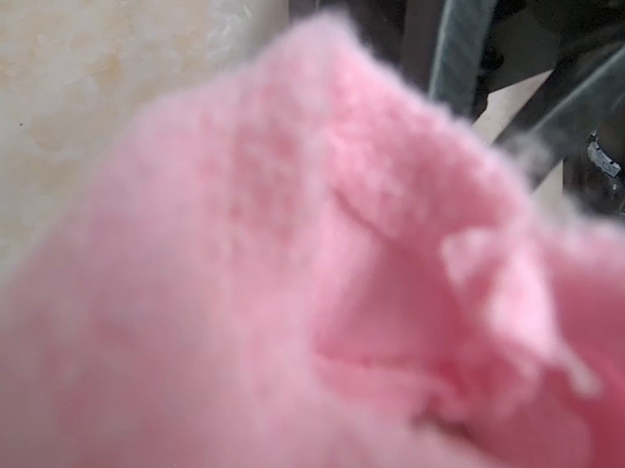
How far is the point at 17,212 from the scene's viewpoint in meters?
0.32

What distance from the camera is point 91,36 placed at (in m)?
0.46

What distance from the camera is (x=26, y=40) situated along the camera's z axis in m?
0.45

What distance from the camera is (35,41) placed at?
450mm

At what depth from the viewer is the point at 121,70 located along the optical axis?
16.94 inches

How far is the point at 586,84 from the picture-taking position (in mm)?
81

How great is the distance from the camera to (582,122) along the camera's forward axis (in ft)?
0.26

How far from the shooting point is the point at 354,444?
0.07m

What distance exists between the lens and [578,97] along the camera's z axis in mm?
80
